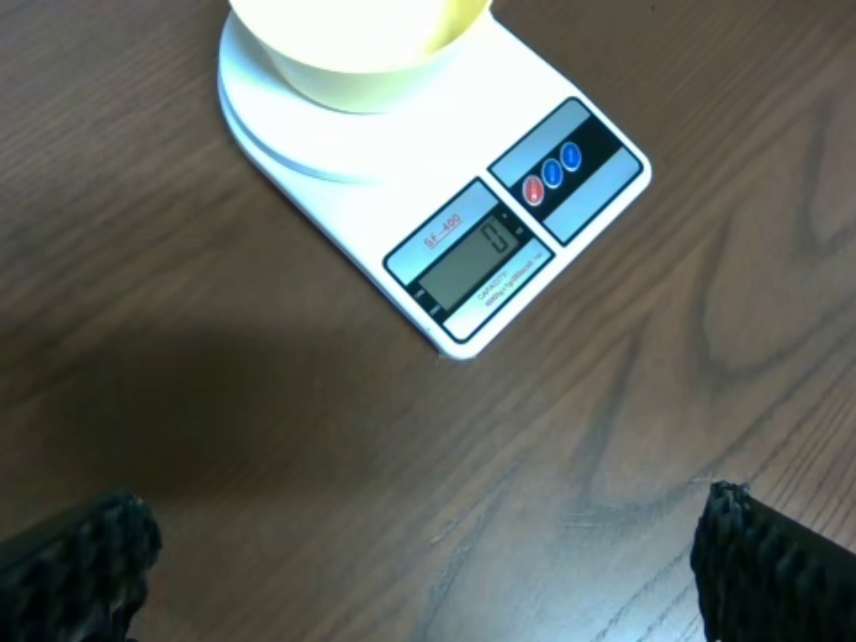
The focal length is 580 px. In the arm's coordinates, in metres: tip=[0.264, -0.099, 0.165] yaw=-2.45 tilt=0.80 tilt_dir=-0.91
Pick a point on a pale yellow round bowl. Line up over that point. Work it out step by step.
Pale yellow round bowl: at (355, 43)
Where the gripper would land: (411, 525)
Gap right in the image ≈ -0.033 m
Gap up in the image ≈ 0.218 m
Image right, in the arm's axes = (cos(yaw), sin(yaw)) = (cos(-2.45), sin(-2.45)) = (-0.770, -0.638)
Image up, in the arm's axes = (-sin(yaw), cos(yaw)) = (0.638, -0.770)
Move = gap right × image right + gap up × image up = -0.033 × (-0.770, -0.638) + 0.218 × (0.638, -0.770) = (0.164, -0.147) m
Target = tip + move = (0.264, -0.099) + (0.164, -0.147) = (0.428, -0.246) m
Distance to move = √(0.164² + (-0.147)²) = 0.220 m
Lined up before the move (within 0.02 m)? 0.220 ≥ 0.02, so no
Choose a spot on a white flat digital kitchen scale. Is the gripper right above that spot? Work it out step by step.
White flat digital kitchen scale: at (389, 188)
Where the gripper would land: (411, 525)
Gap right in the image ≈ -0.015 m
Gap up in the image ≈ 0.155 m
Image right, in the arm's axes = (cos(yaw), sin(yaw)) = (cos(-2.45), sin(-2.45)) = (-0.770, -0.638)
Image up, in the arm's axes = (-sin(yaw), cos(yaw)) = (0.638, -0.770)
Move = gap right × image right + gap up × image up = -0.015 × (-0.770, -0.638) + 0.155 × (0.638, -0.770) = (0.110, -0.110) m
Target = tip + move = (0.264, -0.099) + (0.110, -0.110) = (0.374, -0.209) m
Distance to move = √(0.110² + (-0.110)²) = 0.156 m
Lined up (within 0.02 m)? 0.156 ≥ 0.02, so no
